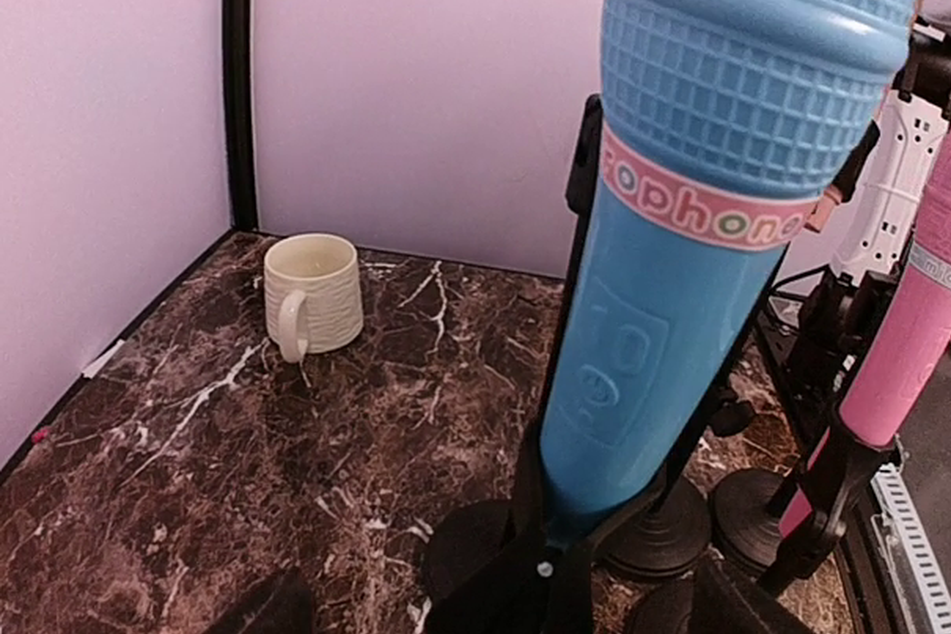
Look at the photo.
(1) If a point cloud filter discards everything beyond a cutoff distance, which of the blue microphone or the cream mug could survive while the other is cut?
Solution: the blue microphone
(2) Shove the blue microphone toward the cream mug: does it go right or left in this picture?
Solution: left
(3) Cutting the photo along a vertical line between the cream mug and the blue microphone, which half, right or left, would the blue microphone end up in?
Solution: right
